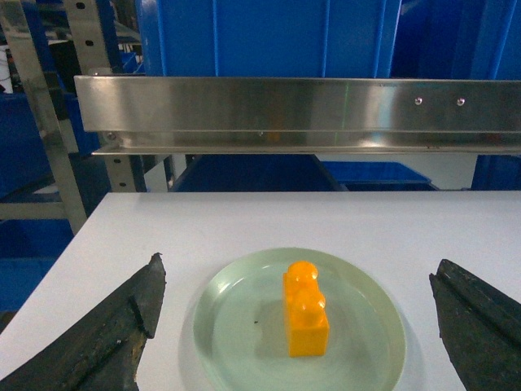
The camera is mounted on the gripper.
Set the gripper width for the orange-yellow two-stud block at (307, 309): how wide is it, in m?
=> 0.035 m
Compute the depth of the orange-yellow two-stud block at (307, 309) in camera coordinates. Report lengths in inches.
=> 10.1 in
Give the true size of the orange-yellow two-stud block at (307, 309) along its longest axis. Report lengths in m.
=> 0.079 m
